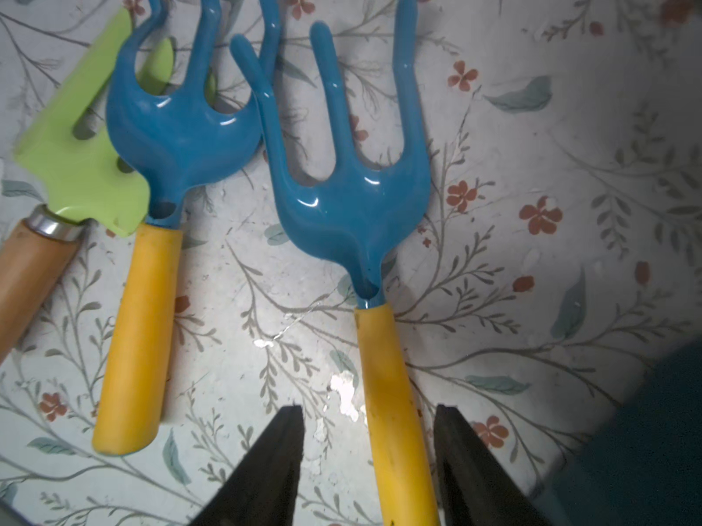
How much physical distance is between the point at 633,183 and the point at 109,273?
0.855 feet

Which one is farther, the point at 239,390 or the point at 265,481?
the point at 239,390

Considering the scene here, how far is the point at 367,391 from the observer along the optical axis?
0.412ft

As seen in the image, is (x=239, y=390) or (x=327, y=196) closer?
(x=327, y=196)

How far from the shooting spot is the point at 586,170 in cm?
12.4

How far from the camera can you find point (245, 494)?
6.2 cm

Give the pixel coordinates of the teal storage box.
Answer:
(701, 410)

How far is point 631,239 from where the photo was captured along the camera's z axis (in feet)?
0.402

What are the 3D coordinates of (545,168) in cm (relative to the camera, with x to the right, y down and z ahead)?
(8.8, -4.0, 12.6)

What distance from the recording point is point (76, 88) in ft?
0.502

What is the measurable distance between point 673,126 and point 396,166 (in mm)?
119

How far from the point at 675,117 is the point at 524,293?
9.4 centimetres

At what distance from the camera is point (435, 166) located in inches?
5.29

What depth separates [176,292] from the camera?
160 millimetres

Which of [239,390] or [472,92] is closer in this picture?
[472,92]

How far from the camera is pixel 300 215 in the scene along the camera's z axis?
0.444 feet

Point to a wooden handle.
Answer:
(16,300)

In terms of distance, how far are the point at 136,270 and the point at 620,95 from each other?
0.226 metres

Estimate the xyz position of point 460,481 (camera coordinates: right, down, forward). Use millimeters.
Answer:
(27, 50, 72)

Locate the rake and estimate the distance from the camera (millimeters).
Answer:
[351, 191], 131 millimeters
